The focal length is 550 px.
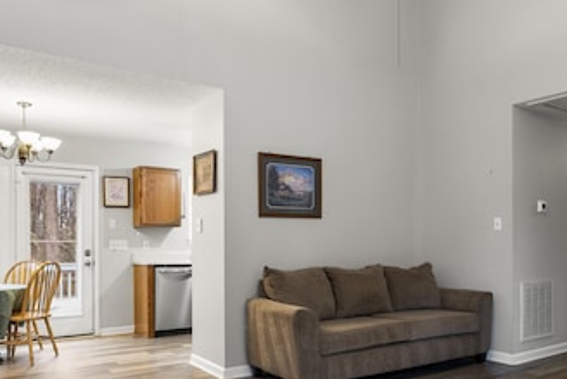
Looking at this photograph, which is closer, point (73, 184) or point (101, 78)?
point (101, 78)

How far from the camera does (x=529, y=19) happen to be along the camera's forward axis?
4643 mm

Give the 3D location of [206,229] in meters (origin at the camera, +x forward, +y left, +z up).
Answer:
(4.84, 0.64, -0.36)

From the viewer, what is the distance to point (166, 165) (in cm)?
739

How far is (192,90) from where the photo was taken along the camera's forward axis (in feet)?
15.4

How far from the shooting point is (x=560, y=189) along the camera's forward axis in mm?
4976

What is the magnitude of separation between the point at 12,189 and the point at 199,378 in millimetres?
3385

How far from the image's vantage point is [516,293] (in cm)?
454

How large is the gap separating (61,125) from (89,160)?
0.68 metres

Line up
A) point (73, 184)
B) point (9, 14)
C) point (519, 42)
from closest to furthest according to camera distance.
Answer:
point (9, 14) < point (519, 42) < point (73, 184)

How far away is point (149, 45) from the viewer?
4.38 m

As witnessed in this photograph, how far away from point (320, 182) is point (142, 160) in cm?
305

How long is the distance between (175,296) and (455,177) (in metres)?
3.60

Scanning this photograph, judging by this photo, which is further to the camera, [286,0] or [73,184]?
[73,184]

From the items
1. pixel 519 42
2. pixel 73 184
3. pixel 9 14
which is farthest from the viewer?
pixel 73 184

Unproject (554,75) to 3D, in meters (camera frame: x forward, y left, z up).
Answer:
(4.39, -2.26, 0.95)

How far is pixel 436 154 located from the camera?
5.42m

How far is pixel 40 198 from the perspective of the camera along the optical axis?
22.0ft

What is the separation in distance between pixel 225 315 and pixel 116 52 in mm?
2128

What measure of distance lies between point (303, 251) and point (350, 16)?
7.57ft

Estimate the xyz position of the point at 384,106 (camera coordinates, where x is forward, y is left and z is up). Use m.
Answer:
(5.50, -1.03, 0.82)

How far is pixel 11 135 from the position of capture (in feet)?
17.7

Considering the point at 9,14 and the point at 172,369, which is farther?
the point at 172,369
